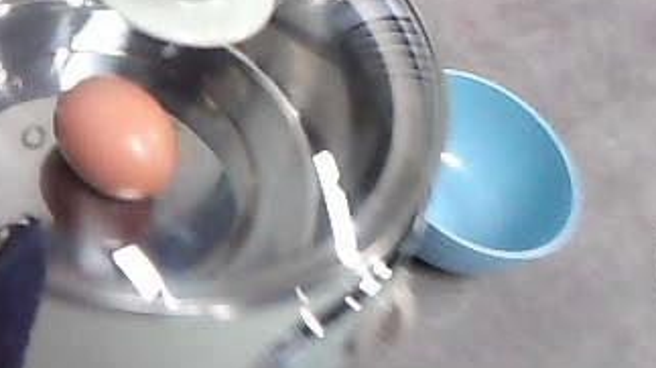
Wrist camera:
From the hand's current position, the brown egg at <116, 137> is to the left.
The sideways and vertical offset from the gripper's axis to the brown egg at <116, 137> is 0.10 m left and 0.09 m down.
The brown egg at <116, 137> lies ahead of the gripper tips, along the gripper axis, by 0.22 m.
